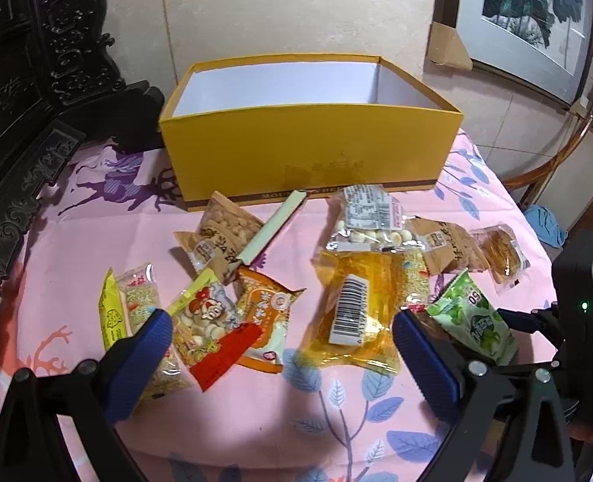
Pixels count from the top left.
the slim pale-green stick pack at pixel [270, 230] depth from viewpoint ... 25 cm.
pixel [442, 201] depth from viewpoint ... 32 cm.
the barcode label at pixel [361, 310] depth from viewpoint ... 19 cm.
pixel [142, 414] depth from viewpoint ... 16 cm.
pixel [96, 56] depth from viewpoint ... 24 cm.
